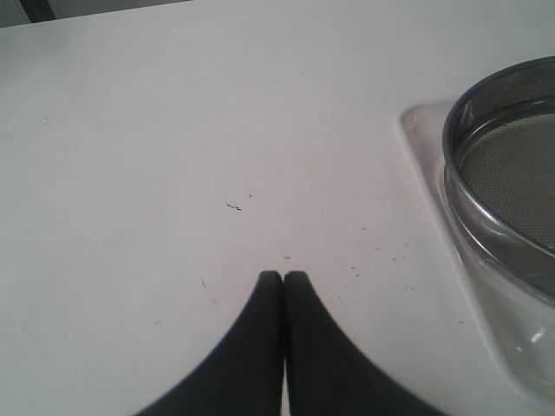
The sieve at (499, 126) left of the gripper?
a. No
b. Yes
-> a
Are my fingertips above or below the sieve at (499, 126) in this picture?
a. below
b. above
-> a
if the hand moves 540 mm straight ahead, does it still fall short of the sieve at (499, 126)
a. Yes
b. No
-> b
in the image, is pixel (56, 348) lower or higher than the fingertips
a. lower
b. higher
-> a
